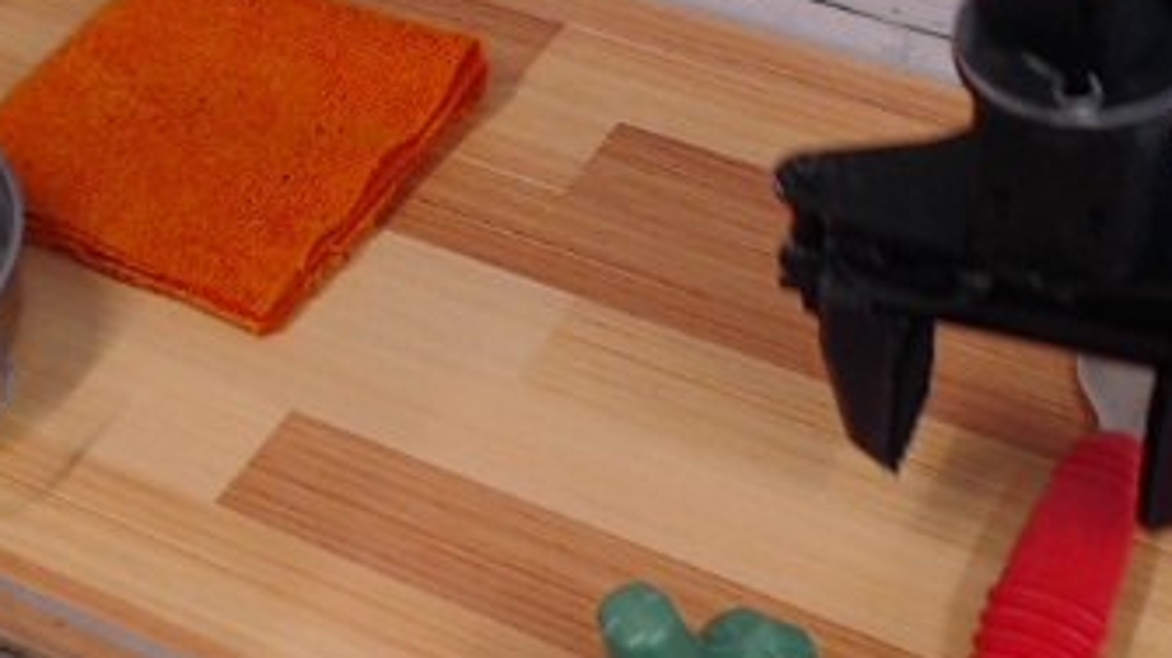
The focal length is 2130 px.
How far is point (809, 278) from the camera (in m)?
0.402
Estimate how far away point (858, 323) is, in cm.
39.2
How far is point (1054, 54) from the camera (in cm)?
33.2
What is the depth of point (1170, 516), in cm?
40.3
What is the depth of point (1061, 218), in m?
0.358
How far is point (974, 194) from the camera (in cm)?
36.2
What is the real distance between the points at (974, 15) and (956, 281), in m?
0.063
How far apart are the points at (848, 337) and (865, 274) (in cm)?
1.3
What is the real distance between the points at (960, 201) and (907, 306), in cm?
2.5
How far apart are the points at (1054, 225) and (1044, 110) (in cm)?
3.5
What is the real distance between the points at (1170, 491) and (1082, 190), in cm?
7.4
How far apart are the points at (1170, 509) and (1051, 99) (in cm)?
10.5
